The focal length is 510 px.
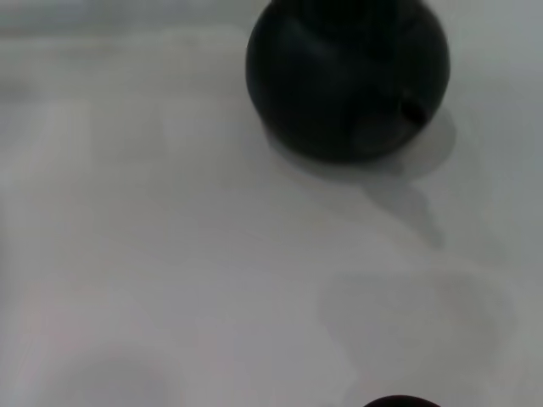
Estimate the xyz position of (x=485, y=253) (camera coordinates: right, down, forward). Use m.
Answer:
(0.125, 0.029, 0.311)

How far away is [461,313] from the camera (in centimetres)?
28.5

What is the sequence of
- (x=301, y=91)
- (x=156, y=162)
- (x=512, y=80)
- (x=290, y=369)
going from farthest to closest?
(x=512, y=80) → (x=156, y=162) → (x=301, y=91) → (x=290, y=369)

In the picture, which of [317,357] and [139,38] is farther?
[139,38]

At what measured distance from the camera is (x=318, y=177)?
1.136 ft

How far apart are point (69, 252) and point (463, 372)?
0.23 m

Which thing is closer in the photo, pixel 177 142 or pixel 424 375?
pixel 424 375

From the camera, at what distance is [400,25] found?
0.29 metres

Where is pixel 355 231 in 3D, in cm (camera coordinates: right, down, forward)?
(4.8, 1.6, 31.9)

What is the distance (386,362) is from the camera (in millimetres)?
265

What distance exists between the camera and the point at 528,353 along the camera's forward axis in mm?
271

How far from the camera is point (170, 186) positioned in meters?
0.34

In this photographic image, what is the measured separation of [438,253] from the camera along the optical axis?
1.016 ft

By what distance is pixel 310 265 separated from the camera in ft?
0.99

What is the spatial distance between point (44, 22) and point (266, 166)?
25.3cm

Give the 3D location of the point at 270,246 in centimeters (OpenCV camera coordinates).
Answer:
(-0.4, 2.5, 30.9)

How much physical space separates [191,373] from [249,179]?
0.14 metres

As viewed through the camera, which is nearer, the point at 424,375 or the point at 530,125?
the point at 424,375

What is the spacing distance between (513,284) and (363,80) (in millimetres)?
145

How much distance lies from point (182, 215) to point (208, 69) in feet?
0.49

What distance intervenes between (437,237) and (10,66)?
13.65 inches

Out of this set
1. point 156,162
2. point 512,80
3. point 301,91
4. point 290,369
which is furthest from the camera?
point 512,80

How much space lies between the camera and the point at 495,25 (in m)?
0.46
